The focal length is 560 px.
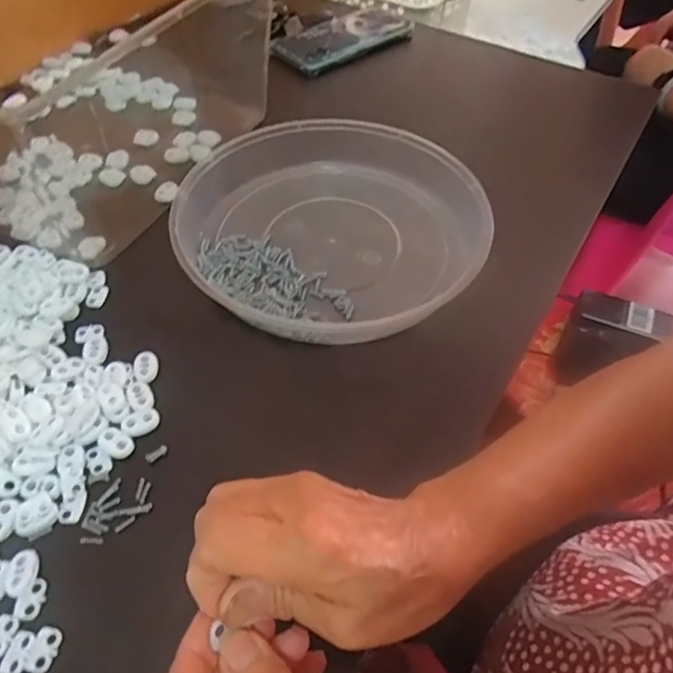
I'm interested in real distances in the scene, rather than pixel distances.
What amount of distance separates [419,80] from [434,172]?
194 mm

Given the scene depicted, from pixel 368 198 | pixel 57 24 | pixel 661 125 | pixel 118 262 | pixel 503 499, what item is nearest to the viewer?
pixel 503 499

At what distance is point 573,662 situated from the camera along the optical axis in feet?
1.019

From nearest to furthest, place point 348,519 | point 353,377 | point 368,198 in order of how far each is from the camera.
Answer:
point 348,519 → point 353,377 → point 368,198

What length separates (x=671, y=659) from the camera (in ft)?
0.768

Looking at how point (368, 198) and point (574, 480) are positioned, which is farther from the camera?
point (368, 198)

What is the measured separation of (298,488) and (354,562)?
4.3 cm

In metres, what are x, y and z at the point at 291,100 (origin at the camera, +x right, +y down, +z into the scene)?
(-0.049, -0.257, 0.610)

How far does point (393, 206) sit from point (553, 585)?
31.1 cm

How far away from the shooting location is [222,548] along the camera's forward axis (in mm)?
220

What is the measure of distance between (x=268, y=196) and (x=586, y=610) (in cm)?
37.6

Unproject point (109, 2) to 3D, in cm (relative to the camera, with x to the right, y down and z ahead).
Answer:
(-28.3, -41.6, 69.8)

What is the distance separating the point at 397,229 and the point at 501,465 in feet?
0.793

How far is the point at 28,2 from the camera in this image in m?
0.618

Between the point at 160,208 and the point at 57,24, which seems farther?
the point at 57,24

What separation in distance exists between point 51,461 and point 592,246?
97.2 cm

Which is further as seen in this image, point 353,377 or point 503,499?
point 353,377

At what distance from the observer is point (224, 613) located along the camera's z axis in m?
0.230

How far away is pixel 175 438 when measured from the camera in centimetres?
34.1

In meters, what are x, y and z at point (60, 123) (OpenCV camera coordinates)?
(-0.275, -0.213, 0.559)

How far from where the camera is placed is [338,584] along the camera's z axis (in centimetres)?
21.3

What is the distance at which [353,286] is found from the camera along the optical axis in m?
0.418

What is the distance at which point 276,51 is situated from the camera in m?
0.649
